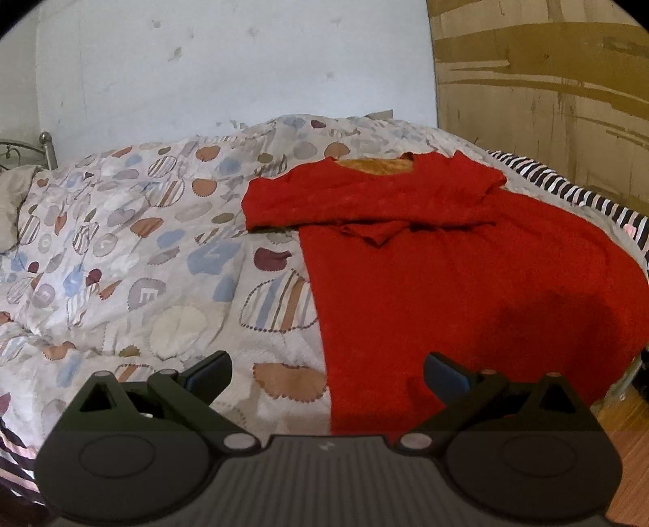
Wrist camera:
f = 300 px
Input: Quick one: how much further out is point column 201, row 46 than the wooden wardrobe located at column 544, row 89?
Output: Approximately 0.377 m
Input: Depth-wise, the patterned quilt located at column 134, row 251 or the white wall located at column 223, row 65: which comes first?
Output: The patterned quilt
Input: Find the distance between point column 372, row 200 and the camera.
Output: Approximately 0.356 m
